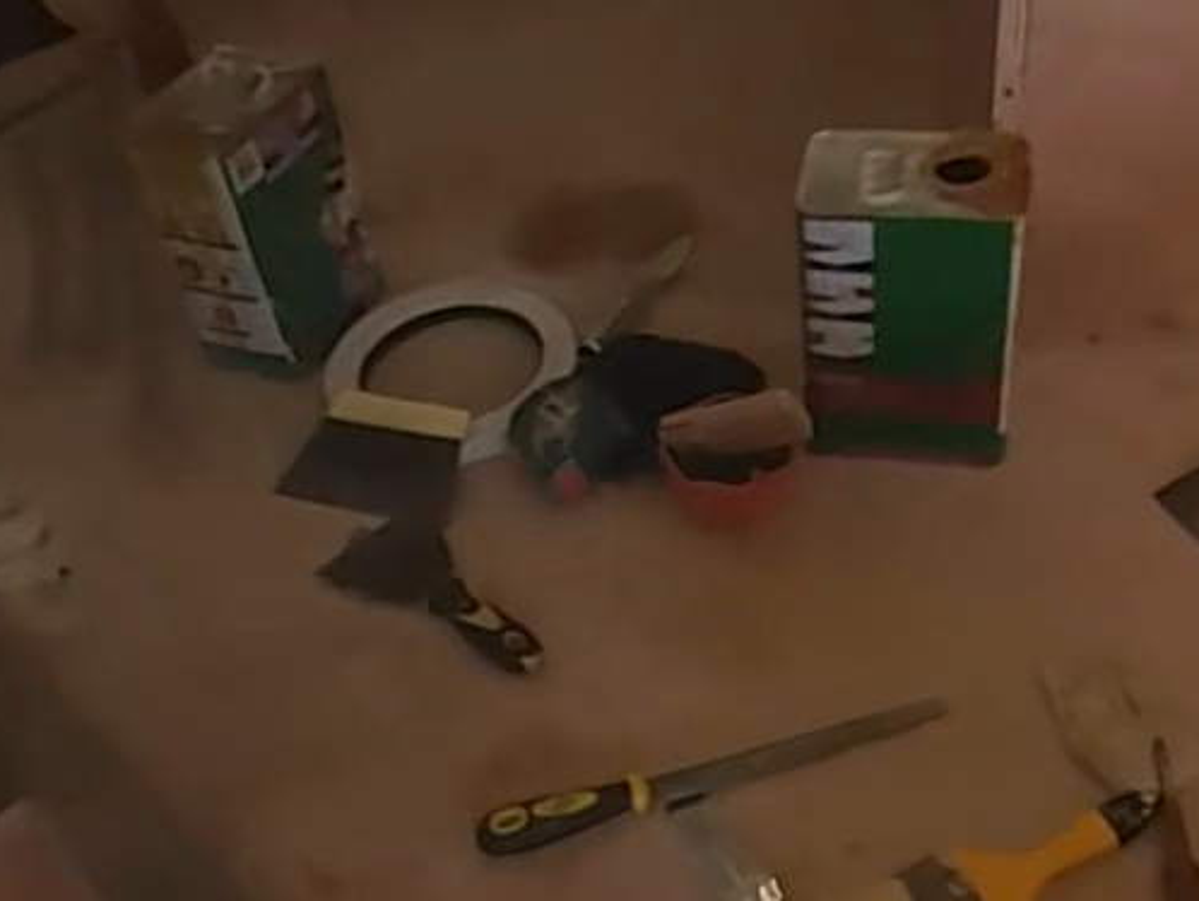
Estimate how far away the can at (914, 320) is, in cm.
104.3
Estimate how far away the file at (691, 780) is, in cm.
88.6
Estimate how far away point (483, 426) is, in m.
1.164
